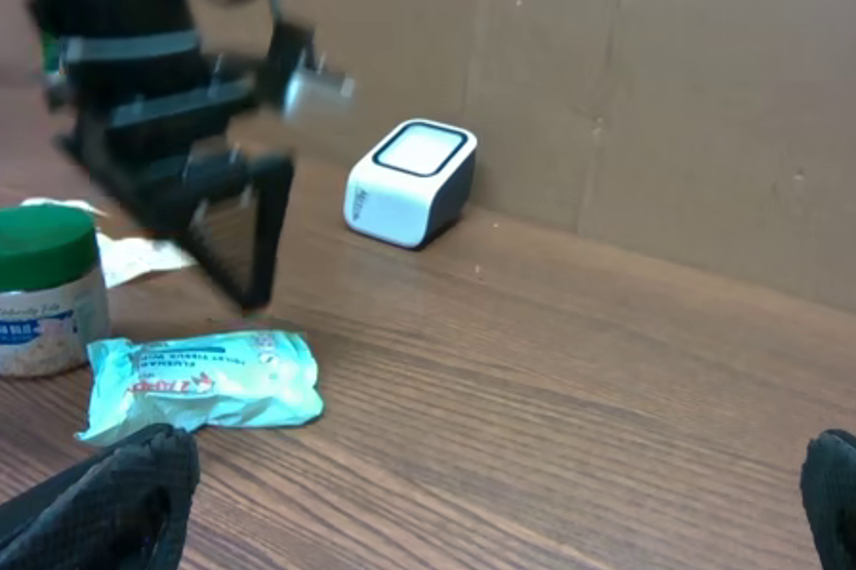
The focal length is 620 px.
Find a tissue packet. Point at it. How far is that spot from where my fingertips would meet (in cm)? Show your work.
Where the fingertips would meet: pixel (509, 459), depth ≈ 9.5 cm
Tissue packet: pixel (231, 380), depth ≈ 34.5 cm
Ahead = object depth - fingertip depth = 34.5 - 9.5 = 25.0 cm
Right of the fingertips ≈ -15.6 cm
Down from the fingertips ≈ 4.8 cm
Straight-line distance = √(ahead² + right² + down²) = √(25.0² + (-15.6)² + 4.8²) = 29.9 cm
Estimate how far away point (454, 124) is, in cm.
68.7
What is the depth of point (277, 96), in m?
0.324
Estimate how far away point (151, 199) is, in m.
0.243
